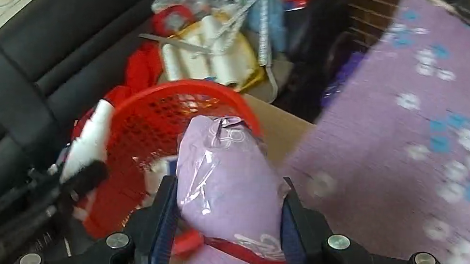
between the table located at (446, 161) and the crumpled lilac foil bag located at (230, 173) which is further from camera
The table
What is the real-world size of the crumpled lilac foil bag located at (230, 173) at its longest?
57 mm
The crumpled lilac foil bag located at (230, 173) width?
40 mm
